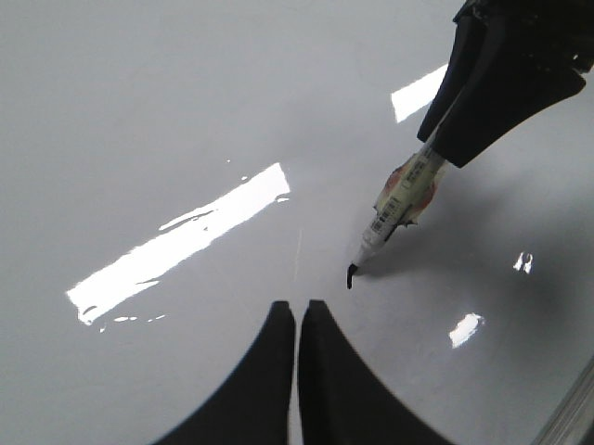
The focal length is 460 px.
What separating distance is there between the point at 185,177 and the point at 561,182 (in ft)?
0.934

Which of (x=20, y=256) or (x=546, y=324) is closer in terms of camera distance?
(x=20, y=256)

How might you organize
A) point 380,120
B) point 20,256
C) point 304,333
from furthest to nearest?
point 380,120 → point 20,256 → point 304,333

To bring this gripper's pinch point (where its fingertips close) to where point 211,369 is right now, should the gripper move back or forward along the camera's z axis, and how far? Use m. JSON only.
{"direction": "forward", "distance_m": 0.117}

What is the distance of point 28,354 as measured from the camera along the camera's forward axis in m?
0.219

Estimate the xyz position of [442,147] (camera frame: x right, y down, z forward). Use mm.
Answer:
(73, -29, 232)

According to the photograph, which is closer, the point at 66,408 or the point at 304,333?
the point at 304,333

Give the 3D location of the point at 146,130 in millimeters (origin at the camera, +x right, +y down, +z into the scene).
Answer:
(-98, -48, 298)

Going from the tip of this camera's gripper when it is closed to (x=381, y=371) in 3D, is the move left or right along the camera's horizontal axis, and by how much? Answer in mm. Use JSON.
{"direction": "right", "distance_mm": 47}

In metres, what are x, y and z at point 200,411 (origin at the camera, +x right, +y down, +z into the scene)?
(-0.014, 0.030, 0.068)

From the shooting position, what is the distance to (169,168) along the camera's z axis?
288 millimetres

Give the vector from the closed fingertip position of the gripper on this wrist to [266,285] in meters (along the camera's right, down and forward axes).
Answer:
(-0.017, 0.014, 0.146)

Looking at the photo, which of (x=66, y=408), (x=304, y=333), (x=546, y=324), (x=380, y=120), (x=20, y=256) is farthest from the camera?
(x=380, y=120)

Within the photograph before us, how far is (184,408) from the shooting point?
222mm

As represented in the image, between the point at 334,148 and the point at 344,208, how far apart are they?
4.9cm

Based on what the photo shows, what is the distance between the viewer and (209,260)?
263 millimetres

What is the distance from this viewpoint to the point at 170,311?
0.799 feet

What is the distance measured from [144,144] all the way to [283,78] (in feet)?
0.396

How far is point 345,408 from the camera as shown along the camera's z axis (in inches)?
2.74

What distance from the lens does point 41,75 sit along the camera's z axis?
29.9cm

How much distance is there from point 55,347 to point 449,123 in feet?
0.725

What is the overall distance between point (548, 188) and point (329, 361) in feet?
1.075

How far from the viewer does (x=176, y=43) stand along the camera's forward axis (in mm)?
345

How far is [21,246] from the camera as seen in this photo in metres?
0.244

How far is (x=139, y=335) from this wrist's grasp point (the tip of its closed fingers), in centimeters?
14.7

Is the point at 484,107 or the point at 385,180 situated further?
the point at 385,180

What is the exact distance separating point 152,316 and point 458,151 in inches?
7.05
